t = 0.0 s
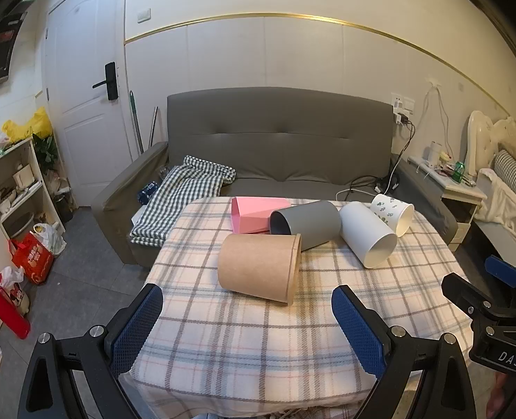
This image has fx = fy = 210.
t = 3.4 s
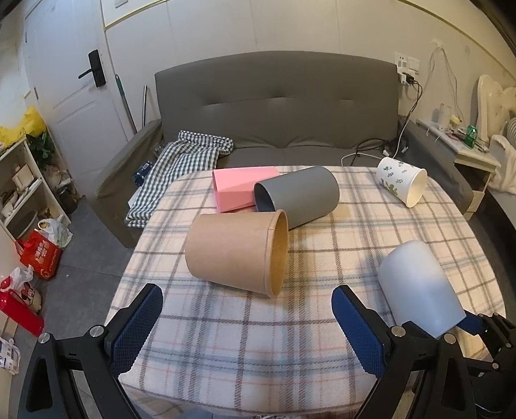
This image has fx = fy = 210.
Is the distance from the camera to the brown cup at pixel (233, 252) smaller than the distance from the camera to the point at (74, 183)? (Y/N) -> Y
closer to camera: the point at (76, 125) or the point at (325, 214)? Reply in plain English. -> Should be the point at (325, 214).
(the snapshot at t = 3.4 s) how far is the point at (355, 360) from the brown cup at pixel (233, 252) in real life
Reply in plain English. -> The distance is about 15.7 cm.
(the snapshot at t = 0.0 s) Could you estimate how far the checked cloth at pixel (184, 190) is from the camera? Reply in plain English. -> 81.4 cm from the camera.
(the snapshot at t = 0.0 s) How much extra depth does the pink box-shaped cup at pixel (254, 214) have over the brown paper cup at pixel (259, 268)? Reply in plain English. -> The pink box-shaped cup at pixel (254, 214) sits 11.5 cm further back.
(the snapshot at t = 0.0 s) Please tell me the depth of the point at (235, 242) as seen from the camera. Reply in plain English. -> About 24.2 cm.
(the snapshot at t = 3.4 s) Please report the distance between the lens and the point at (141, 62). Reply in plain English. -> I'd estimate 79.8 cm.
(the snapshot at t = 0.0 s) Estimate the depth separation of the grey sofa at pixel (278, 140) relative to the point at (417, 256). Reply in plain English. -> 64.7 cm, approximately.
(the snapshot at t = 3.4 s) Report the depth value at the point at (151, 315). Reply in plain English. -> Approximately 8.4 cm.
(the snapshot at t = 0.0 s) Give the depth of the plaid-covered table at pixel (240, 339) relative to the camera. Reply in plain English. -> 20.8 cm.
